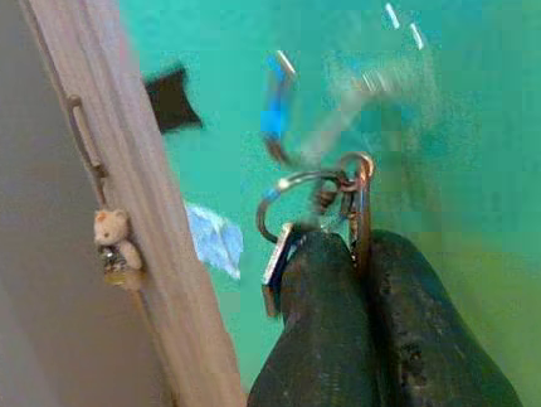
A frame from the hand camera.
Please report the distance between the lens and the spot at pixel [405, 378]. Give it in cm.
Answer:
6.1 cm.
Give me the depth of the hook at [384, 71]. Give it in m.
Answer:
0.108 m.
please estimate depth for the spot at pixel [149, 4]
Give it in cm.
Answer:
16.7 cm.
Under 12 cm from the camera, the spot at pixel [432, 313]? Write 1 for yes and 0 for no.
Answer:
1
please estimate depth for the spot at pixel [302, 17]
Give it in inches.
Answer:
4.7 in.
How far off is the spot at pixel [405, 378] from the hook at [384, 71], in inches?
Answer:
2.7 in.
